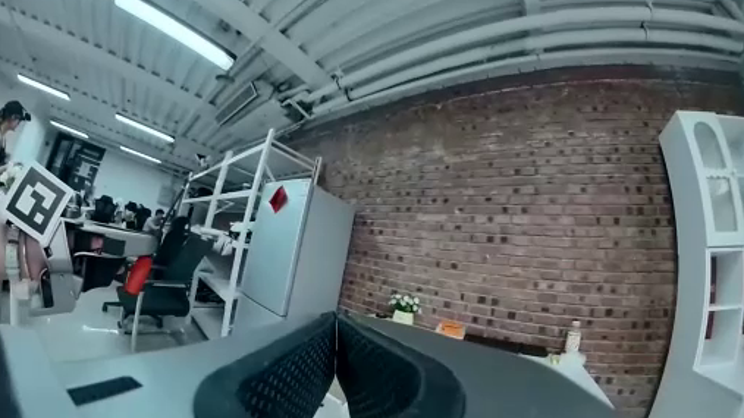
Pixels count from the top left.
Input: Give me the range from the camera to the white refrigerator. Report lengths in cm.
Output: 127
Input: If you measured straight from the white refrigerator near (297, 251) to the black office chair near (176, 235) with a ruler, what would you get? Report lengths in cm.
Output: 140
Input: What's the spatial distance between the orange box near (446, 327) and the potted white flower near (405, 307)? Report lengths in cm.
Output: 27
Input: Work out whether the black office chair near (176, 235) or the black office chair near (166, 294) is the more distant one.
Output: black office chair near (176, 235)
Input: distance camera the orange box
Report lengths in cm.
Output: 107
